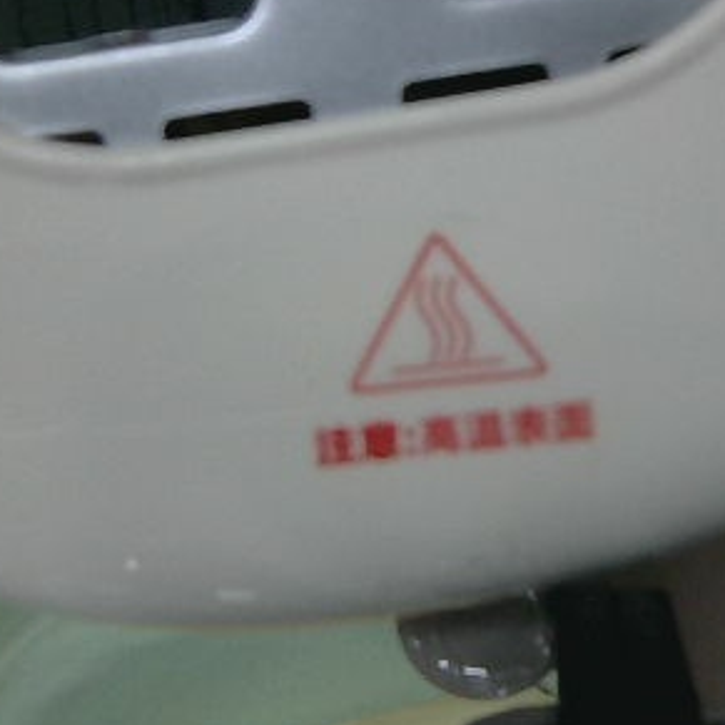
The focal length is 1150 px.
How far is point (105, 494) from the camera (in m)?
0.106
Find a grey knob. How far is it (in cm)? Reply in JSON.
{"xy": [474, 653], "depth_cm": 12.7}
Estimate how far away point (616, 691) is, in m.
0.127
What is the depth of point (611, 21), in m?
0.107
